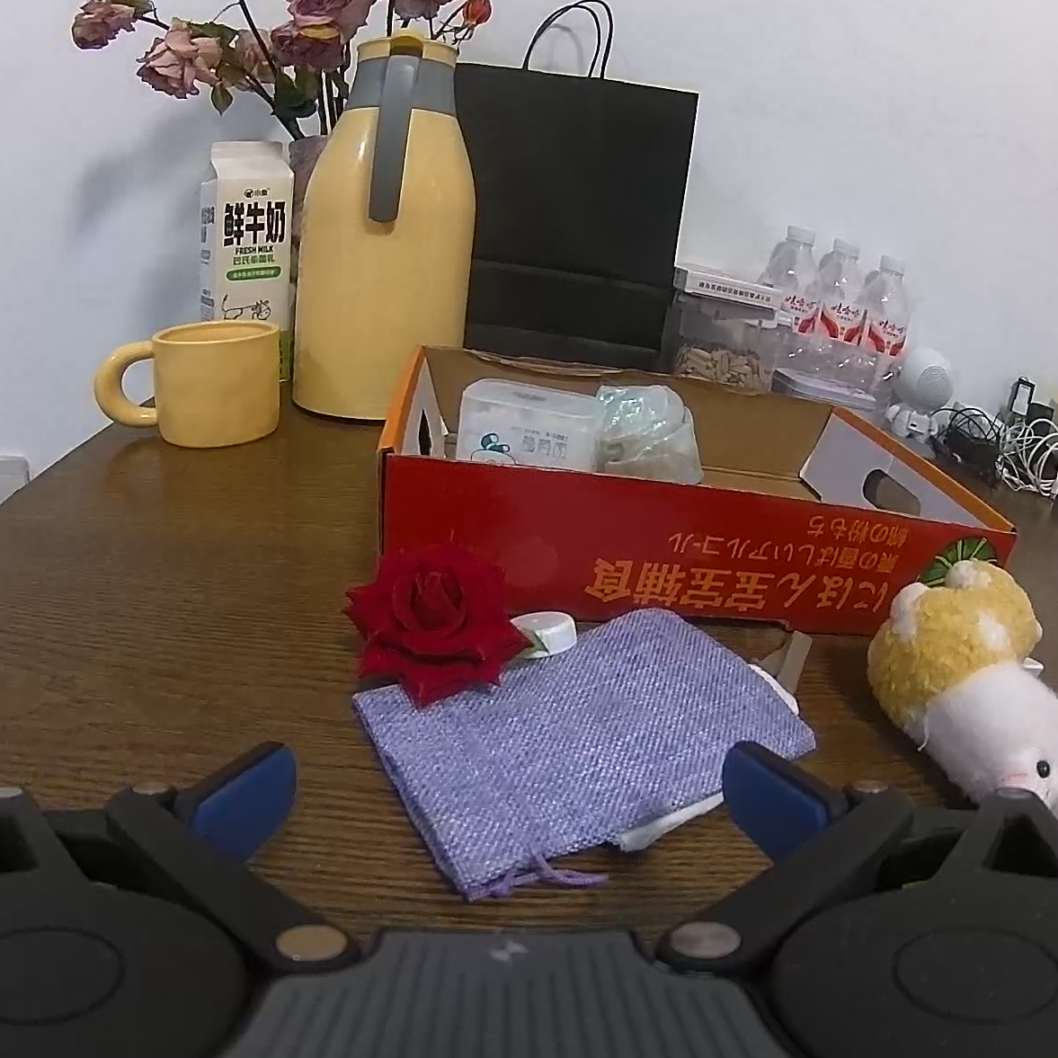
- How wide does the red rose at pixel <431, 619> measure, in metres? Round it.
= 0.05
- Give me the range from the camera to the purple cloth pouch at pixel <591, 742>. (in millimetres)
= 209
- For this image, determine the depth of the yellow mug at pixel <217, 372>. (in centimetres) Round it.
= 40
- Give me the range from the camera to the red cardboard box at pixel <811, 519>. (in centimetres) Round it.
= 27
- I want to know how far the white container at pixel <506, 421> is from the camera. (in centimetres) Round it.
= 29
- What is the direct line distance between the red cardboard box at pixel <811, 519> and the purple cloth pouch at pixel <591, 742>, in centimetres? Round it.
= 14
